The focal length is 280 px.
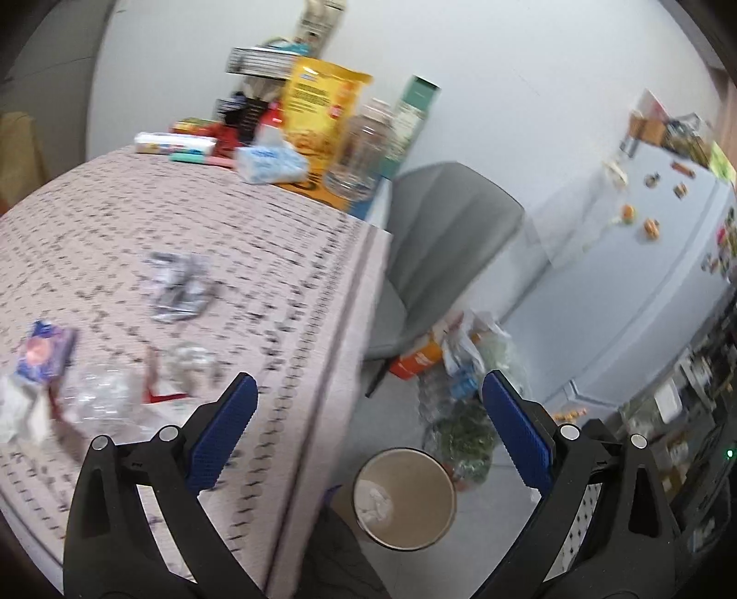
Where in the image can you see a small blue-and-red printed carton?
[44,353]

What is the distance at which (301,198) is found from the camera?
519 millimetres

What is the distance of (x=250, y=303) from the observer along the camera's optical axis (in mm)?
287

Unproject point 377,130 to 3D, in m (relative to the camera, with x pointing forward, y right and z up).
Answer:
(0.516, 0.018, 0.340)

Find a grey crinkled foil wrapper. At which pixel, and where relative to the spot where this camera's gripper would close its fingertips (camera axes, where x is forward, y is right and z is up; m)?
(178, 288), offset (0.084, -0.172, 0.041)

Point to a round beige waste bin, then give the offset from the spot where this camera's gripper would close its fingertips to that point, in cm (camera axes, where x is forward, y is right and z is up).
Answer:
(404, 500), offset (48.4, 9.9, -51.9)

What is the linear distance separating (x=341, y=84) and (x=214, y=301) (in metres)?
0.59

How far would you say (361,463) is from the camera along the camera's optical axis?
2.944 ft

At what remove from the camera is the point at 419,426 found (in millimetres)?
1108

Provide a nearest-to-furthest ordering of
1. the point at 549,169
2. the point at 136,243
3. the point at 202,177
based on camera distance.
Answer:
the point at 136,243 → the point at 202,177 → the point at 549,169

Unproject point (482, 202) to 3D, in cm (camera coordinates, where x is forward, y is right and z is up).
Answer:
(74.6, 33.2, 27.1)

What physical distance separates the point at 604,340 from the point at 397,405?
2.796 feet

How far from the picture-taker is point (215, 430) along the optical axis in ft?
0.24

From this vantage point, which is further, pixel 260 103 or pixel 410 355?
pixel 410 355

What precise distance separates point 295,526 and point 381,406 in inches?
39.91

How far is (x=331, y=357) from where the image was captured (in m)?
0.28

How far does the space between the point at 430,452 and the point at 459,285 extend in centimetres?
69.3

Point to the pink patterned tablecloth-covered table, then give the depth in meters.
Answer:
(286, 258), 0.367 meters

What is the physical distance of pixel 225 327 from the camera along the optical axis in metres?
0.25

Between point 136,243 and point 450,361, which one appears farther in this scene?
point 450,361

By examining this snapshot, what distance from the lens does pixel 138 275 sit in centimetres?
24.0

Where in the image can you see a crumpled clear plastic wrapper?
[99, 399]
